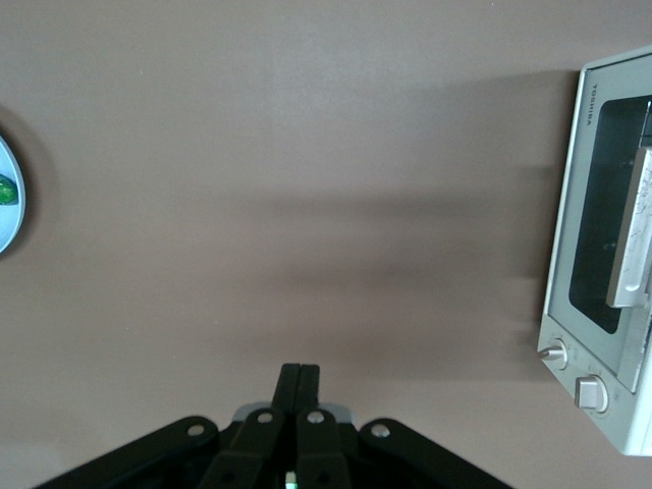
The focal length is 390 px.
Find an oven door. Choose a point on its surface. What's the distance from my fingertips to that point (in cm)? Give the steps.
Where the fingertips would meet: pixel (306, 380), depth: about 15.5 cm
Oven door: pixel (603, 256), depth: about 40.3 cm
Forward = object depth - fingertip depth = 40.3 - 15.5 = 24.8 cm
Right of the fingertips: about 29.3 cm
Down from the fingertips: about -4.2 cm
Straight-line distance = sqrt(forward^2 + right^2 + down^2) = sqrt(24.8^2 + 29.3^2 + (-4.2)^2) = 38.6 cm
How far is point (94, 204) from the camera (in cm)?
52.2
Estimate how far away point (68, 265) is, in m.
0.547
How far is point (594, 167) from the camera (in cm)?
42.0
